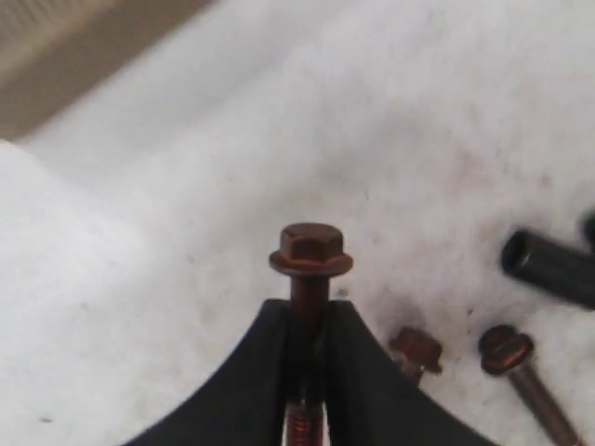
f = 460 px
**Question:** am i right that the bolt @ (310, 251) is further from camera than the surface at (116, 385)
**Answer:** no

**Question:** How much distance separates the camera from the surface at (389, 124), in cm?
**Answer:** approx. 17.0 cm

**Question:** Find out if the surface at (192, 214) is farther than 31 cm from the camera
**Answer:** no

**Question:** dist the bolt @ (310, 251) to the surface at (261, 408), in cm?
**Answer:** approx. 4.1 cm

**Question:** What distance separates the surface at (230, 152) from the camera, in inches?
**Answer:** approx. 6.6 in

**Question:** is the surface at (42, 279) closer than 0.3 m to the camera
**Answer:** yes

